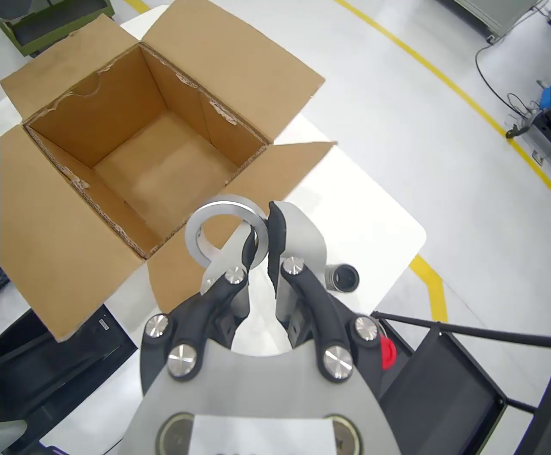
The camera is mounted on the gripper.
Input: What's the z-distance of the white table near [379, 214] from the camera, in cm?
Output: 46.2 centimetres
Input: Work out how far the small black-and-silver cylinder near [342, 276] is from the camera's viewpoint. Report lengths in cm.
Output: 35.7 centimetres
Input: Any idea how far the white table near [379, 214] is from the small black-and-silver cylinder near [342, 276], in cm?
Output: 19.6 centimetres
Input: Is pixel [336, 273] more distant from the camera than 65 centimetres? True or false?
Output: false
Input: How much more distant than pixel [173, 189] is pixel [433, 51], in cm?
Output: 119.0 centimetres
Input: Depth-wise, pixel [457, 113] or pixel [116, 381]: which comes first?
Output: pixel [116, 381]
